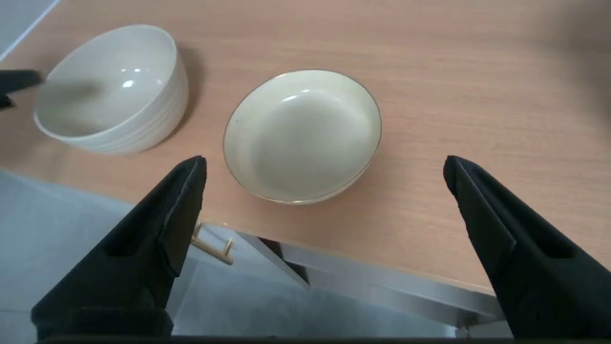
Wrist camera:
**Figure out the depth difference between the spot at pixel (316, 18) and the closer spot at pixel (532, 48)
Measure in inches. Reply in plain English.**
2.9 in behind.

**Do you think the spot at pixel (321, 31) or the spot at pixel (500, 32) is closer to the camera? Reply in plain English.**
The spot at pixel (500, 32) is nearer the lens.

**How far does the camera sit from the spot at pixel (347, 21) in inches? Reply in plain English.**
I'd say 12.8 in.

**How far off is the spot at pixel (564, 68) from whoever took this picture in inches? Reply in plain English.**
Depth: 9.7 in.

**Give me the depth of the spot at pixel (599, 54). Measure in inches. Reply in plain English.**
That's 9.7 in.

